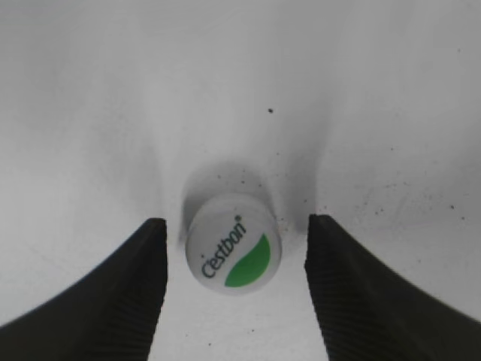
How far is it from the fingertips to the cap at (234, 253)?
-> 0.009m
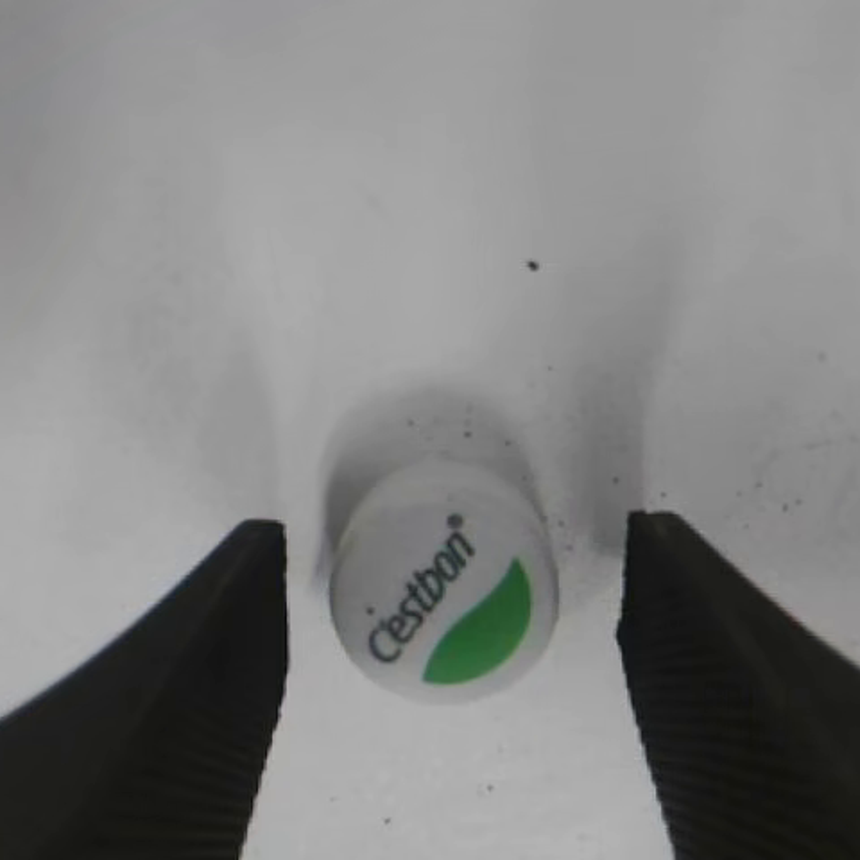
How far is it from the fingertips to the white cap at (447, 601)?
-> 0.009m
